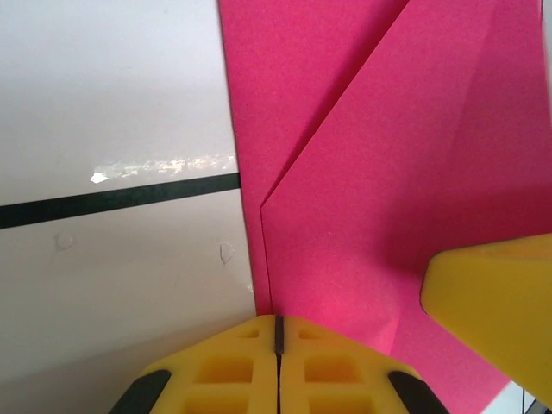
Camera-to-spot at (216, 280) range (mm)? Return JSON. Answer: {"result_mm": 84}
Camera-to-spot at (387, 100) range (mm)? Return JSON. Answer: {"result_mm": 106}
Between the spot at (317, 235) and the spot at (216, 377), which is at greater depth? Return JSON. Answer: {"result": "spot at (317, 235)"}
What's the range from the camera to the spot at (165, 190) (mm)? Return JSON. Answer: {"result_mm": 74}
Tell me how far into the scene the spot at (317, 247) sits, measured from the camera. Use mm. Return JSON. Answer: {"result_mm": 99}
